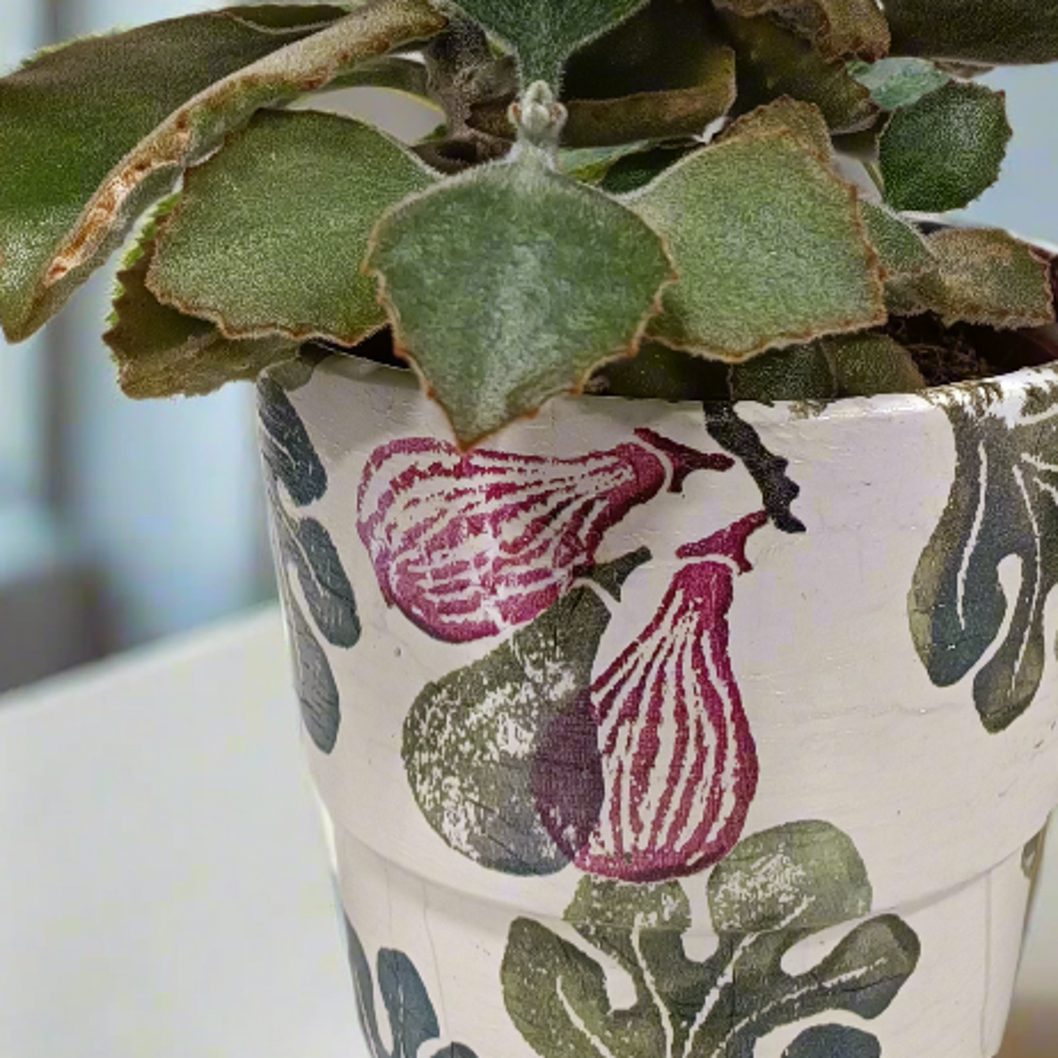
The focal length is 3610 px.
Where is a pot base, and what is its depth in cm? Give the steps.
Position in the image: (678, 1020)
Edge pixels: (360, 1020), (1004, 1024)
Size in pixels = √((1004 − 360)² + (1024 − 1020)²) = 644 px
Actual size ≈ 9.3 cm
Distance = focal length × actual size ÷ size in pixels = 3610 × 9.3 ÷ 644 = 52.1 cm
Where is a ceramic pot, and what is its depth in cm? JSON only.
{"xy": [699, 743], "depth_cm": 49.5}
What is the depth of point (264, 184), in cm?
48.7
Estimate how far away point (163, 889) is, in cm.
64.1
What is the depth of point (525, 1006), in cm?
51.7
